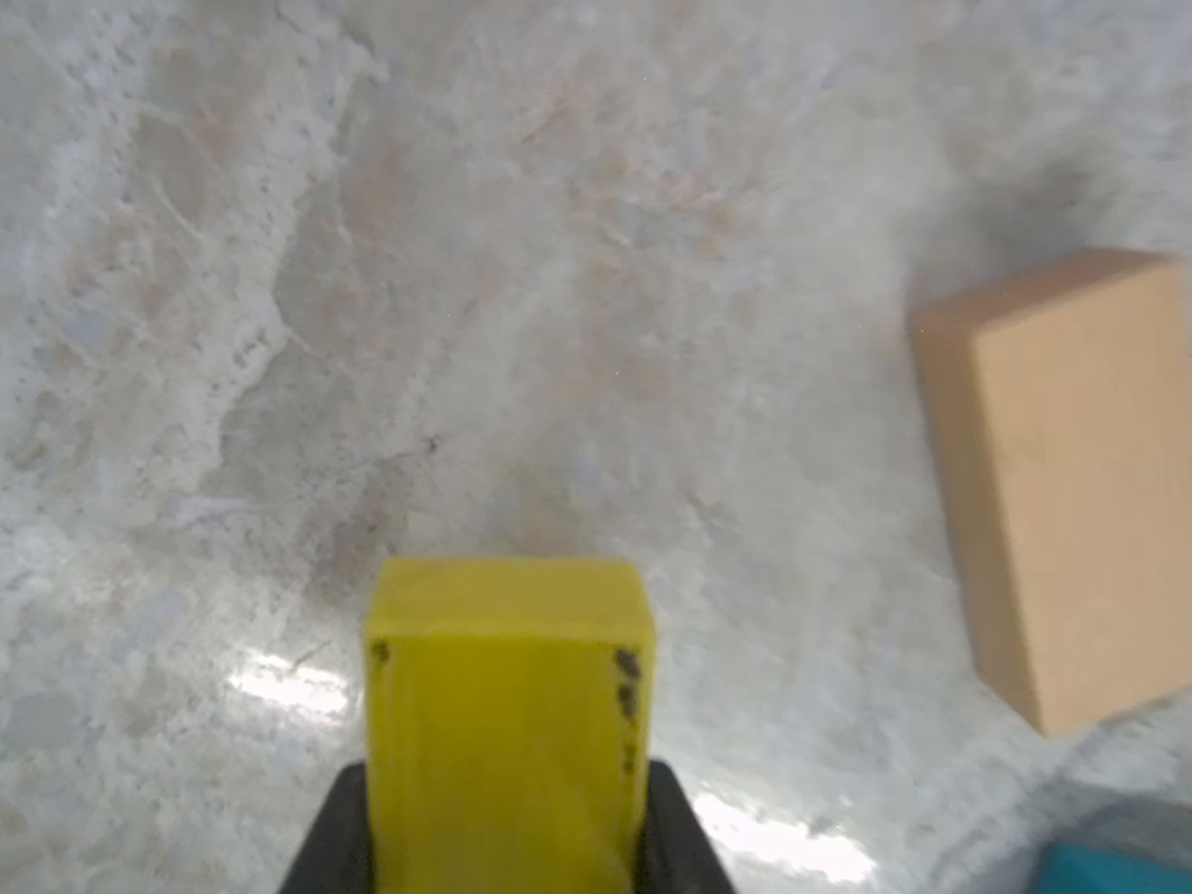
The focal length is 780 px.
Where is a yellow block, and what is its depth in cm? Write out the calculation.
Location: (510, 650)
Edge pixels: (368, 798), (643, 798)
Size in the image = 643 - 368 = 275 px
Actual size ≈ 2.7 cm
Depth = focal length * actual size / size in the image = 780 * 2.7 / 275 = 7.7 cm
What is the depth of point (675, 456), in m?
0.114
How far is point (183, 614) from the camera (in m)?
0.114
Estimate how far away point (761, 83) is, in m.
0.105
